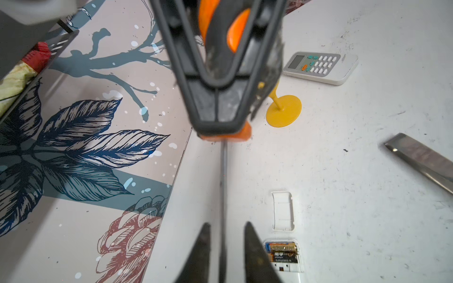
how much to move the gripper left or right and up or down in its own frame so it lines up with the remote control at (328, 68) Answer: 19.6 centimeters right and 6.3 centimeters up
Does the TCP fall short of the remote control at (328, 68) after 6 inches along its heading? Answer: Yes
